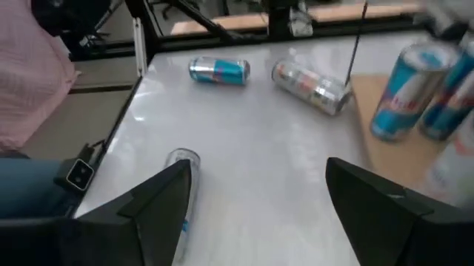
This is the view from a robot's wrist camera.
1. In this photo, which way must the wooden board at pixel (x=402, y=159) travel vertically to reach the blue can at pixel (x=446, y=113): up or down? Return JSON.
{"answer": "up"}
2. Would the fingers be to the right of the blue can at pixel (x=446, y=113) in this picture? Return JSON.
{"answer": false}
3. Answer right or left: where is the silver can at pixel (x=318, y=89) relative to the wooden board at pixel (x=402, y=159) in the photo? Return JSON.
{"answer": "left"}
4. Which way, up or down in the image, would the silver can at pixel (x=318, y=89) have to slide to end up at the wooden board at pixel (x=402, y=159)? Return JSON.
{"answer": "down"}
